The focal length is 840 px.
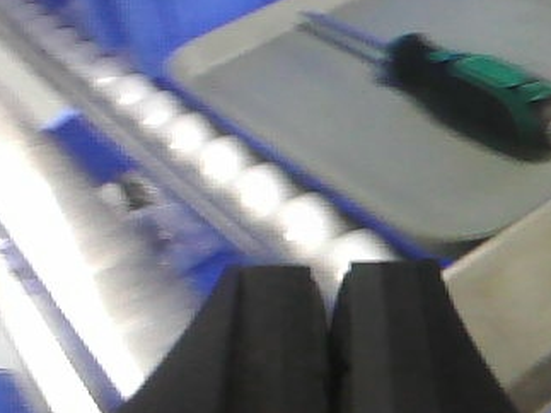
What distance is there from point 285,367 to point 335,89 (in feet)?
1.103

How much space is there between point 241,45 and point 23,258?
19.2 centimetres

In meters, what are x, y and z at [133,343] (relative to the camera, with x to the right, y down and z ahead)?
(-0.044, 0.043, 0.277)

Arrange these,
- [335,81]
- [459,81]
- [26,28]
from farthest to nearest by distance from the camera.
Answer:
[26,28], [335,81], [459,81]

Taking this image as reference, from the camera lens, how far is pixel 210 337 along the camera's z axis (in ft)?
0.321

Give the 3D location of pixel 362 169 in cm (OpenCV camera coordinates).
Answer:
(3.7, -1.6, 36.0)

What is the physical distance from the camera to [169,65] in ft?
1.493

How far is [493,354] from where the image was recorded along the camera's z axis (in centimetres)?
29.6

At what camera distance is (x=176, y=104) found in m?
0.452

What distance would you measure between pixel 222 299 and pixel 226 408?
2.3 centimetres

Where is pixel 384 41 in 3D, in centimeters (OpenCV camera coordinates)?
(6.0, -9.0, 45.1)

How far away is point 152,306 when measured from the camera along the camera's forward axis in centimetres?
28.9

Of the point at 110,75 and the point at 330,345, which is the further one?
the point at 110,75

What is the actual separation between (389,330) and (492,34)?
36.5 cm

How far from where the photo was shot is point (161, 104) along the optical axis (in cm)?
45.8

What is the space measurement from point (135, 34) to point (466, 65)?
199 mm

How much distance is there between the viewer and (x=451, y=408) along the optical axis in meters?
0.084

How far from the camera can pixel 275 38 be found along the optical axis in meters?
0.482

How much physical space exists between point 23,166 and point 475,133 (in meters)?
0.202

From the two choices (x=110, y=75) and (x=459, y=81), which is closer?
(x=459, y=81)

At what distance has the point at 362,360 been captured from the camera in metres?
0.091

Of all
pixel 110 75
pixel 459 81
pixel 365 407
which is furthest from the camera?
pixel 110 75

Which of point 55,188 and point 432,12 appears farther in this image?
point 432,12
